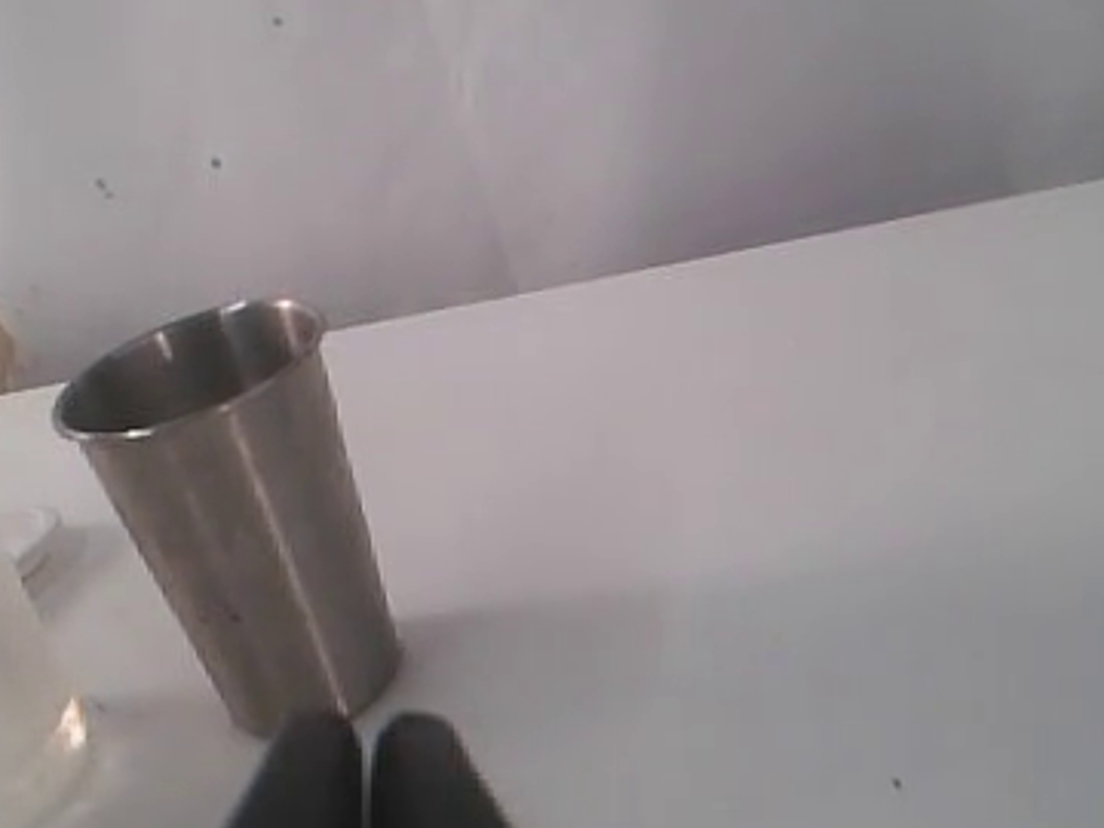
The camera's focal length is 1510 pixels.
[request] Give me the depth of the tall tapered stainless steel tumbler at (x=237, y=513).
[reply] 43.6 cm.
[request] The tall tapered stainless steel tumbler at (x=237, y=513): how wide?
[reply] 6.9 cm.
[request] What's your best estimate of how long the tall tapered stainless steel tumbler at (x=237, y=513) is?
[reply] 13.6 cm.
